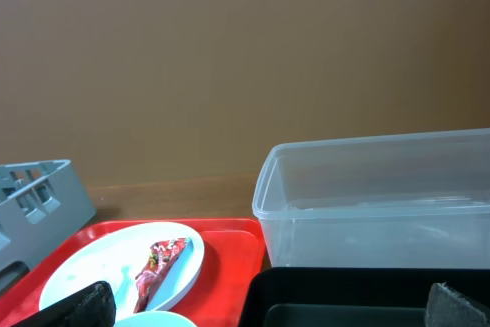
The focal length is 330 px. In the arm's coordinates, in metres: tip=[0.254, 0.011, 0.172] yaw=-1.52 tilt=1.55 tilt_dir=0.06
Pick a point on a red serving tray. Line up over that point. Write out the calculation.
Red serving tray: pixel (211, 304)
Where the gripper would land: below the picture
Gap right in the picture ≈ -0.088 m
Gap up in the picture ≈ 0.180 m
Picture right, in the arm's axes = (cos(yaw), sin(yaw)) = (cos(-1.52), sin(-1.52)) = (0.051, -0.999)
Picture up, in the arm's axes = (-sin(yaw), cos(yaw)) = (0.999, 0.051)
Move = gap right · picture right + gap up · picture up = -0.088 · (0.051, -0.999) + 0.180 · (0.999, 0.051) = (0.175, 0.097) m
Target = tip + move = (0.254, 0.011) + (0.175, 0.097) = (0.429, 0.108) m
Length of the move = √(0.175² + 0.097²) = 0.200 m
Already lined up (within 0.02 m)? 0.200 ≥ 0.02, so no
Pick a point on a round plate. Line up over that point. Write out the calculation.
Round plate: pixel (109, 260)
Where the gripper would land: below the picture
Gap right in the picture ≈ -0.238 m
Gap up in the picture ≈ 0.262 m
Picture right, in the arm's axes = (cos(yaw), sin(yaw)) = (cos(-1.52), sin(-1.52)) = (0.051, -0.999)
Picture up, in the arm's axes = (-sin(yaw), cos(yaw)) = (0.999, 0.051)
Move = gap right · picture right + gap up · picture up = -0.238 · (0.051, -0.999) + 0.262 · (0.999, 0.051) = (0.250, 0.251) m
Target = tip + move = (0.254, 0.011) + (0.250, 0.251) = (0.504, 0.262) m
Length of the move = √(0.250² + 0.251²) = 0.354 m
Already lined up (within 0.02 m)? 0.354 ≥ 0.02, so no
